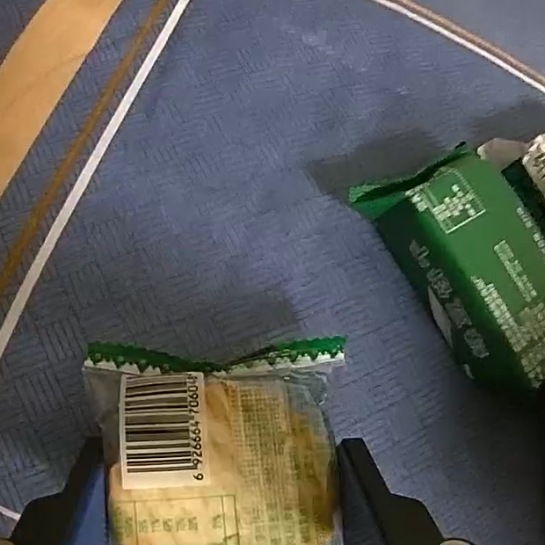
1. Toward the green box at (493, 283) in the image: is the barcode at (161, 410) moved up or down?
Up
2. left or right: which way does the barcode go to reach the green box at (493, 283)?
Right
3. Based on the photo, is the barcode too wide to grip with fingers that open to 3.4cm? True or false?
False
